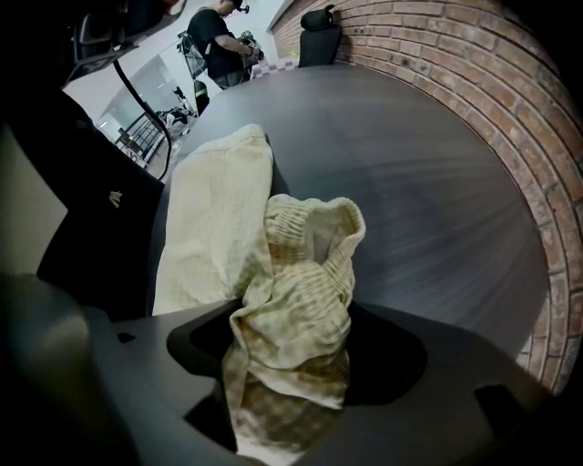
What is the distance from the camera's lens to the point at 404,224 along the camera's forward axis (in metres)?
0.115

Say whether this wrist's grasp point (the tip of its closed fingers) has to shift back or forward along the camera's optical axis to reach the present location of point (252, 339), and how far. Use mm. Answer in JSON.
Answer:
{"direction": "back", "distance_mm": 42}

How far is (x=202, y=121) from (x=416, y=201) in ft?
1.935

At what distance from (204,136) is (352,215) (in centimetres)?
39.3

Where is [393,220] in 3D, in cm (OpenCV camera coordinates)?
(10.2, -1.4, 11.9)

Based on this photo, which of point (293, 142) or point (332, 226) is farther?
point (293, 142)

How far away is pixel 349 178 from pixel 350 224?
8.3cm

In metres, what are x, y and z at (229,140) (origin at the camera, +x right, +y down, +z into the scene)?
(-0.073, -0.112, 0.137)

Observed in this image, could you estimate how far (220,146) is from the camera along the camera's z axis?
13.5 cm

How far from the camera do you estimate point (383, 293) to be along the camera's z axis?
0.330 feet

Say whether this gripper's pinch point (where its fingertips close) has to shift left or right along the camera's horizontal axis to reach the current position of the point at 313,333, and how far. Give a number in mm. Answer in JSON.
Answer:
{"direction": "right", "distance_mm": 18}

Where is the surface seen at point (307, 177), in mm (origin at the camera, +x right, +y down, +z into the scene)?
(19, -69, 156)

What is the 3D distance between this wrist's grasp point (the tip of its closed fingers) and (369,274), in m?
0.077

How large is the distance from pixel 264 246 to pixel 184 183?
5.31 inches

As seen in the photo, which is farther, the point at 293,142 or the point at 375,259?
the point at 293,142

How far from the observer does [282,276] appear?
0.076m

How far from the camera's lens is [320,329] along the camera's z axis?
2.42 inches

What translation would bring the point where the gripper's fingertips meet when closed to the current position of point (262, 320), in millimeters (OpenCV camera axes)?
(-8, -8, -41)

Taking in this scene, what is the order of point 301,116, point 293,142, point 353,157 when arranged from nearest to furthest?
1. point 353,157
2. point 293,142
3. point 301,116

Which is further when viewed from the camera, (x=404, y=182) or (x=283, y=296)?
(x=404, y=182)

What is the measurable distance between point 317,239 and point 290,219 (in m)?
0.023

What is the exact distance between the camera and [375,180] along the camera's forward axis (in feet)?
0.453

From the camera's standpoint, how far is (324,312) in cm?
6.5

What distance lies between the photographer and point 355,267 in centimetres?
11.4

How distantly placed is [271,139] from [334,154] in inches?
4.25

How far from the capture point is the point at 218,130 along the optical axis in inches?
10.40

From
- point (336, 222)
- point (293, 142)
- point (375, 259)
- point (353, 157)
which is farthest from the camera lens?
point (293, 142)
